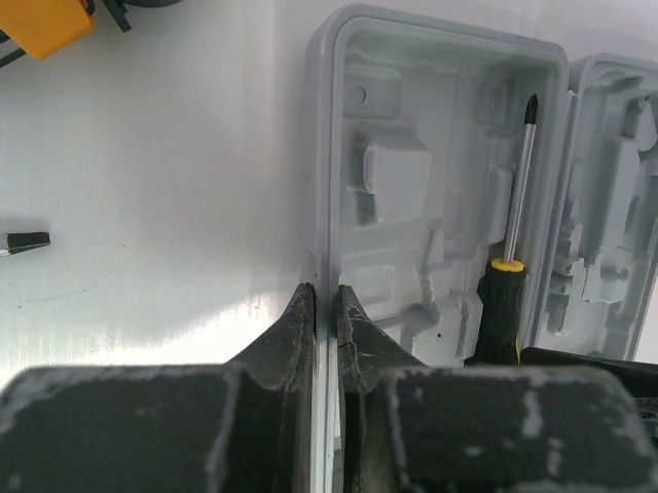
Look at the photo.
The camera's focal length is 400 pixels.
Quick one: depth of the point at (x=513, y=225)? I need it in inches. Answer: Somewhere near 7.2 inches.
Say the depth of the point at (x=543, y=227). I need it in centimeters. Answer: The point at (x=543, y=227) sits about 18.4 centimeters away.
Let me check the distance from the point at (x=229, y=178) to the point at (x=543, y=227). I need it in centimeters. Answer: approx 14.2 centimeters
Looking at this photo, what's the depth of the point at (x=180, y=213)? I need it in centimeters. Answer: 13.2 centimeters or so.
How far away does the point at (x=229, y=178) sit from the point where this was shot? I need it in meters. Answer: Looks like 0.137 meters.
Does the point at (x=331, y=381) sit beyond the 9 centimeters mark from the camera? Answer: Yes.
